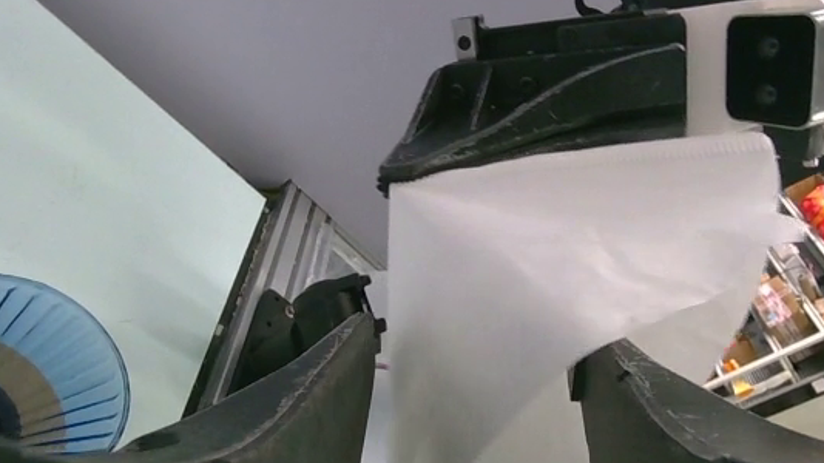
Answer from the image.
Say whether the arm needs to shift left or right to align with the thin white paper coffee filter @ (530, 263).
right

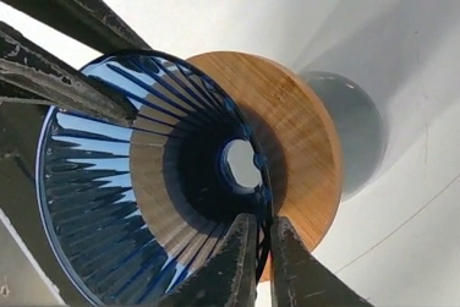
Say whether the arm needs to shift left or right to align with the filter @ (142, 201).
left

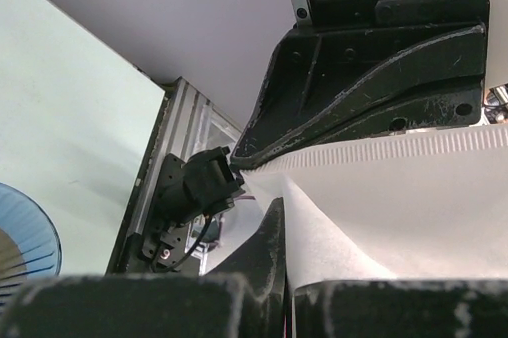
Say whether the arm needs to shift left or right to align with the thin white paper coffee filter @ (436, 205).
right

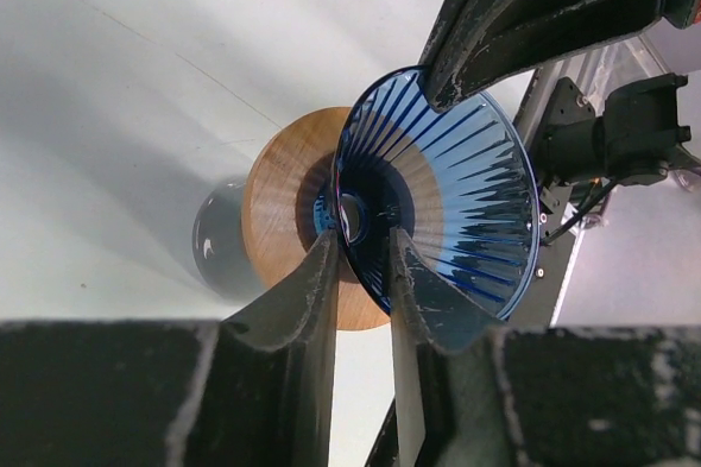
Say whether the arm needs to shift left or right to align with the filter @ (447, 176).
right

